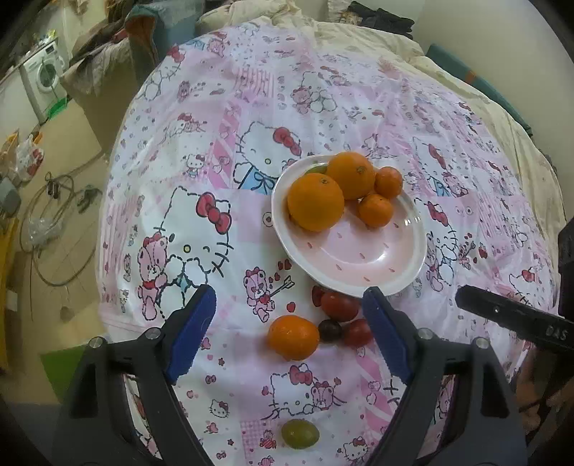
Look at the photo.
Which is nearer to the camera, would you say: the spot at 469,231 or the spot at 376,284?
the spot at 376,284
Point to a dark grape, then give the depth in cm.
330,330, 19.3 cm
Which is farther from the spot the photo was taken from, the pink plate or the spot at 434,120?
the spot at 434,120
